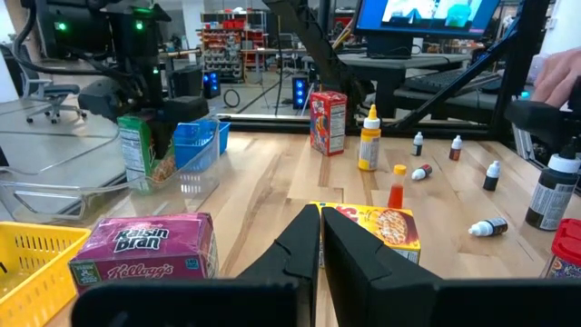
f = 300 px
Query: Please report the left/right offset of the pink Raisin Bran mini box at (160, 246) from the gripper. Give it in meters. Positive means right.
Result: -0.091
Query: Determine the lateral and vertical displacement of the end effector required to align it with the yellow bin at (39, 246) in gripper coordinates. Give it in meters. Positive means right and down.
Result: [-0.298, 0.142]
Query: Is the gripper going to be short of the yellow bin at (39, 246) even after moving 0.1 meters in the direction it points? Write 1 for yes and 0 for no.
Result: 1
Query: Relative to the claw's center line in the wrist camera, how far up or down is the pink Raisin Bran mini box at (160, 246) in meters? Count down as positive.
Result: 0.051
